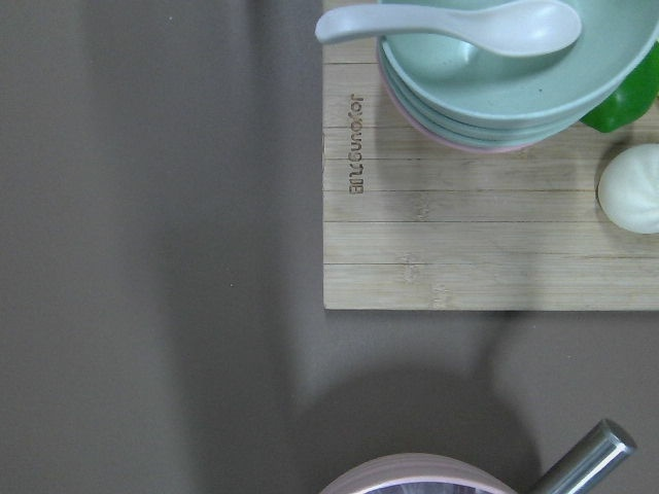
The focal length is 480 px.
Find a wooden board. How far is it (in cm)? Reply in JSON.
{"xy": [447, 228], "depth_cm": 34.3}
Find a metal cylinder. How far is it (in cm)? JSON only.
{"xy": [608, 445], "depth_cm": 22.9}
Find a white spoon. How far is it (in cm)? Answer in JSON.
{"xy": [520, 28], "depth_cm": 26.8}
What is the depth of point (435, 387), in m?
0.359
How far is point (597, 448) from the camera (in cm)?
23.2
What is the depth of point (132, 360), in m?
0.368
